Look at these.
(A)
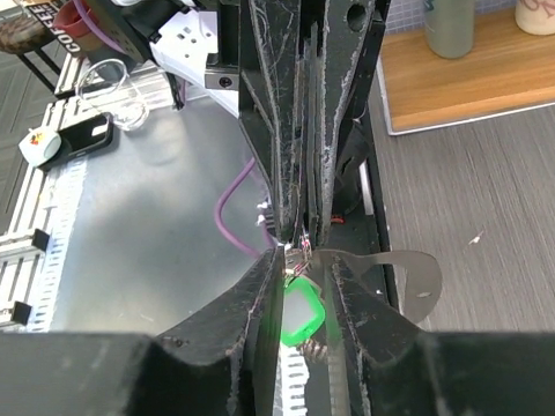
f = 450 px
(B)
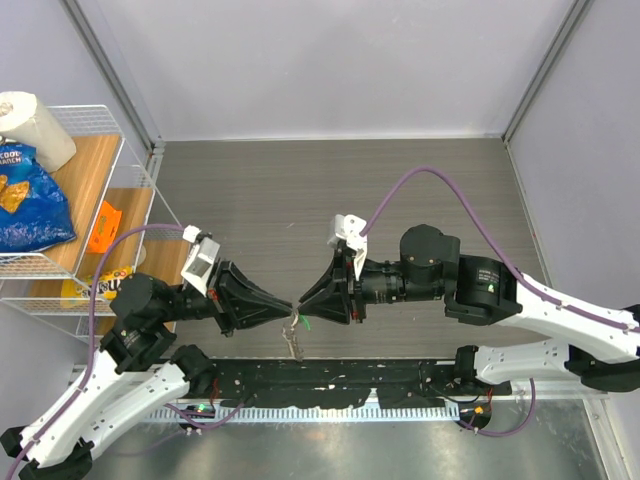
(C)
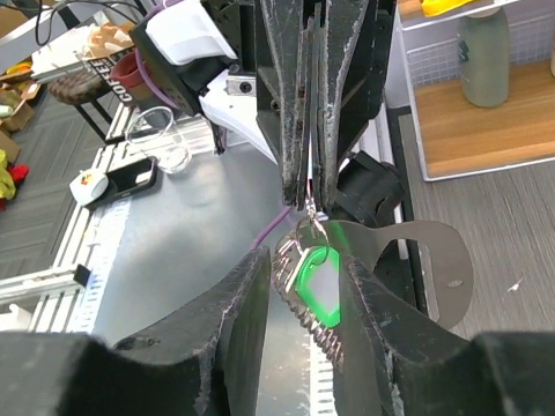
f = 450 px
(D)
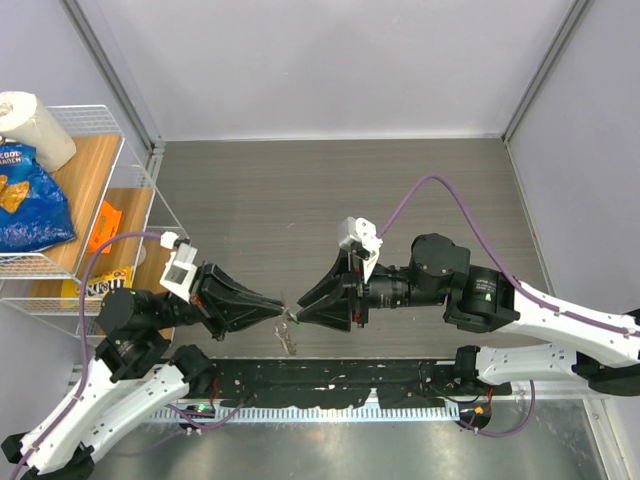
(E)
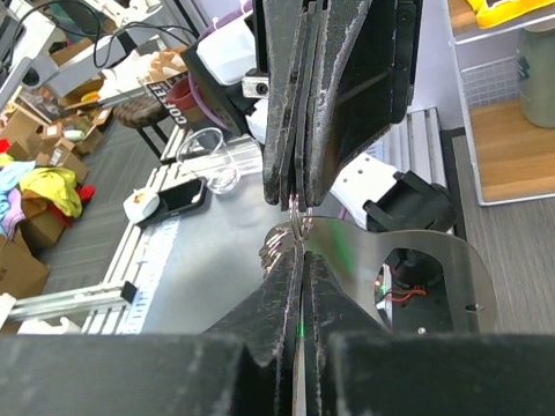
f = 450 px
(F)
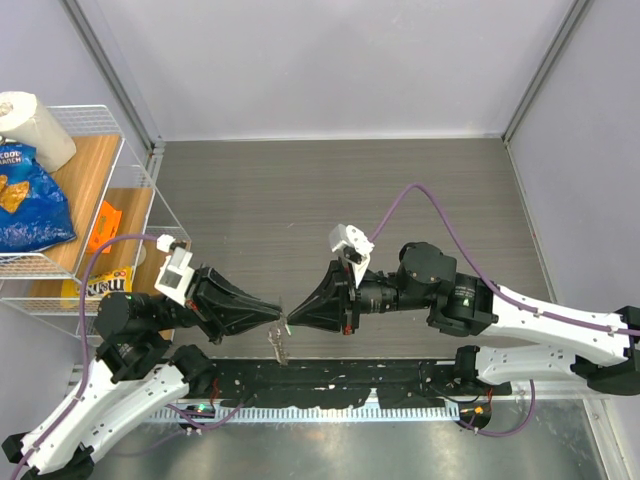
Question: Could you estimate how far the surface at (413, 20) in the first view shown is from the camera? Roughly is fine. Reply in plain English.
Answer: Along the camera's viewing axis, the surface at (413, 20) in the first view shown is 672 millimeters out.

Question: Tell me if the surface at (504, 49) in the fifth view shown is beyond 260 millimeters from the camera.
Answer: yes

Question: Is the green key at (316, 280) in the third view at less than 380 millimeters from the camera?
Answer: yes

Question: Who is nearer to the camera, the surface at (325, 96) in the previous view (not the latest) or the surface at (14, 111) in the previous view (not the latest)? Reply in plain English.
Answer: In the comparison between the surface at (325, 96) in the previous view (not the latest) and the surface at (14, 111) in the previous view (not the latest), the closer to the camera is the surface at (325, 96) in the previous view (not the latest).

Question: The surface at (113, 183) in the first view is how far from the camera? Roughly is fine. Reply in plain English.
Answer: The camera sees the surface at (113, 183) in the first view at a depth of 744 millimeters.

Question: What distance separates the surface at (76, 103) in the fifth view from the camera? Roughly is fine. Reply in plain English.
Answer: The surface at (76, 103) in the fifth view sits 3396 millimeters from the camera.

